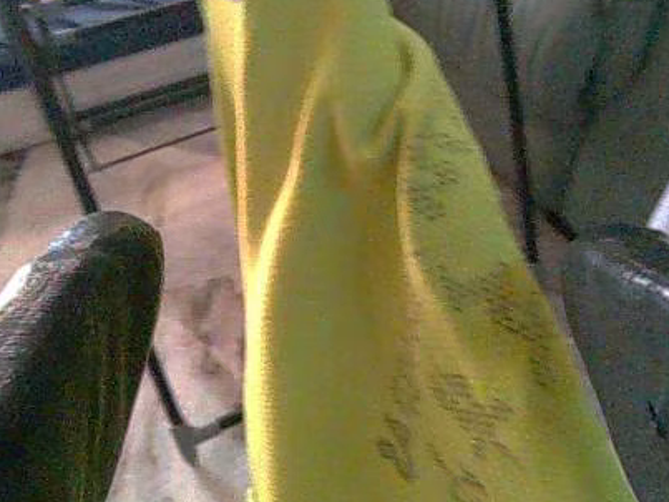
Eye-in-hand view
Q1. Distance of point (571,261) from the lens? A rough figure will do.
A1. Roughly 10 cm from the viewpoint.

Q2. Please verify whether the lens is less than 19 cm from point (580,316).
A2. Yes.

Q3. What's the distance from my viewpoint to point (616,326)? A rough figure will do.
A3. Approximately 9 cm.

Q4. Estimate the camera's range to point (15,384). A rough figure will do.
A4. Looks like 6 cm.

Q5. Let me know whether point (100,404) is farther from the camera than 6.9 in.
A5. No.

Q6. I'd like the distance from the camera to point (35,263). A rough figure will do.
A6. I'd estimate 8 cm.

